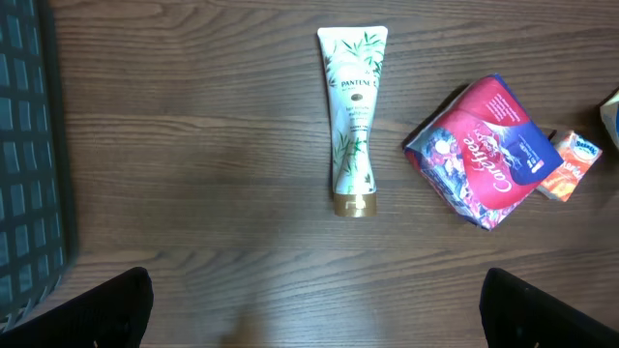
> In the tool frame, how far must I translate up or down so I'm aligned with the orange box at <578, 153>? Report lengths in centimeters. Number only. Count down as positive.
6.5
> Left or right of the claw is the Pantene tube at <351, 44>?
right
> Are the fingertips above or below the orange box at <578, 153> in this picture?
below
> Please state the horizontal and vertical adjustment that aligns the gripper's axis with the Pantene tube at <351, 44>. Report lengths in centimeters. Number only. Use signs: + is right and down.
[4.5, -4.9]
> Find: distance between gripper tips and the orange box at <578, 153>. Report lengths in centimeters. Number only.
42.0
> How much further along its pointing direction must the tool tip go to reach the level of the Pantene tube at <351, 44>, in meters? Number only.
0.301
